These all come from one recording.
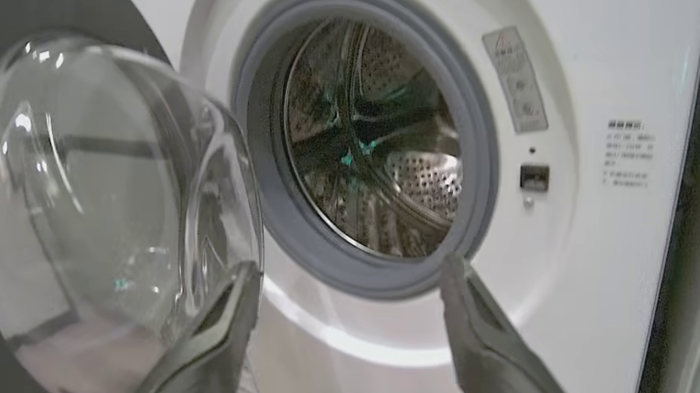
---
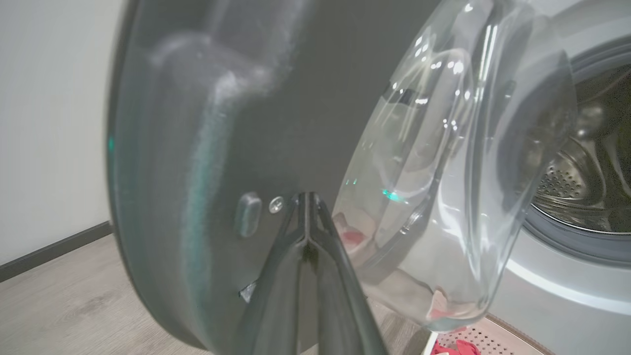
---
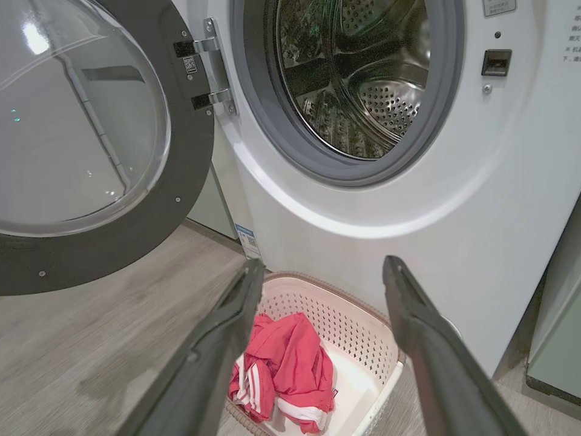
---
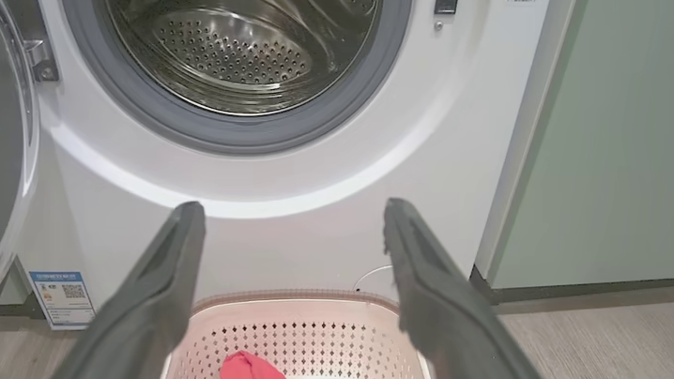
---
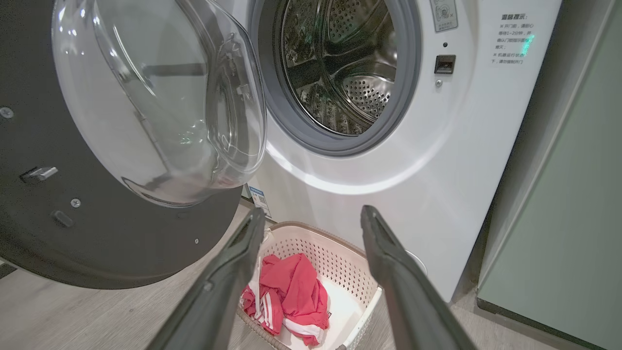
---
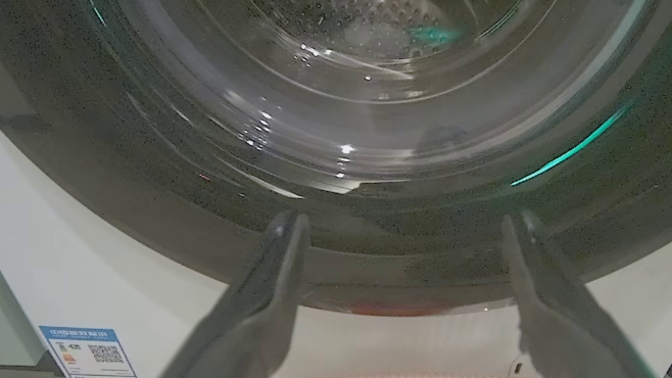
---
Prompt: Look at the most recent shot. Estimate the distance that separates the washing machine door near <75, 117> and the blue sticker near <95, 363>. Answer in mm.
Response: 297 mm

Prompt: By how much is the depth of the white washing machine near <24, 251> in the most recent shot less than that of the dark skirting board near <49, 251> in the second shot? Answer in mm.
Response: 232 mm

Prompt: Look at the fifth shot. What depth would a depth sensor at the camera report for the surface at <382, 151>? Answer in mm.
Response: 419 mm

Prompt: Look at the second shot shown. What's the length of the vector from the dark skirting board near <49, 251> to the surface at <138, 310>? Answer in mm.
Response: 368 mm

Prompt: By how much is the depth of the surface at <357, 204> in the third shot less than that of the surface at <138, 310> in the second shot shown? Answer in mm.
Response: 109 mm

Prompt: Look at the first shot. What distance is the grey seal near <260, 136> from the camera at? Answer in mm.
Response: 567 mm

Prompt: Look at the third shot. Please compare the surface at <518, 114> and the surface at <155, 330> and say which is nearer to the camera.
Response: the surface at <518, 114>

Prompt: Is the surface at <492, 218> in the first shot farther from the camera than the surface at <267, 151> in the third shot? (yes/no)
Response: no

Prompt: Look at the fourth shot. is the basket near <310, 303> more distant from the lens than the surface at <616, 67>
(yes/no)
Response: yes

